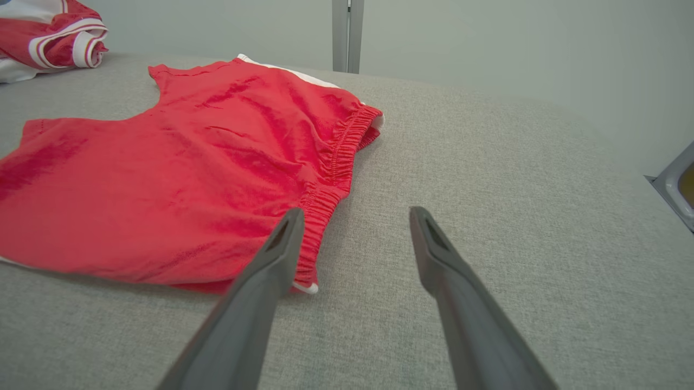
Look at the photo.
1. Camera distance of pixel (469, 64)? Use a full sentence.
The depth of pixel (469, 64) is 62.3 centimetres.
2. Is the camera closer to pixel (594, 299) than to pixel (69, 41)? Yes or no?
Yes
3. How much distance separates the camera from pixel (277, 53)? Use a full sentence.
Pixel (277, 53) is at a depth of 66.0 centimetres.
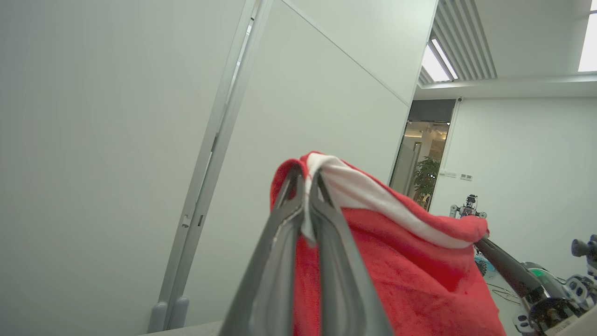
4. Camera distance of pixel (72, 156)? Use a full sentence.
The depth of pixel (72, 156) is 41.5 centimetres.
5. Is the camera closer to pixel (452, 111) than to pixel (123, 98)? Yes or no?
No
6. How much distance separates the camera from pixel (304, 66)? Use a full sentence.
Pixel (304, 66) is at a depth of 69.2 centimetres.
